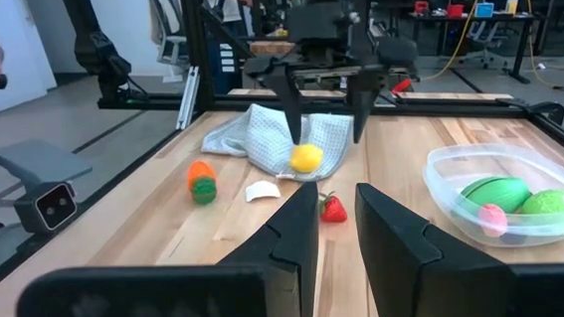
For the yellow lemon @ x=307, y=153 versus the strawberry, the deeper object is the yellow lemon.
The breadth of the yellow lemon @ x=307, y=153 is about 45 mm.
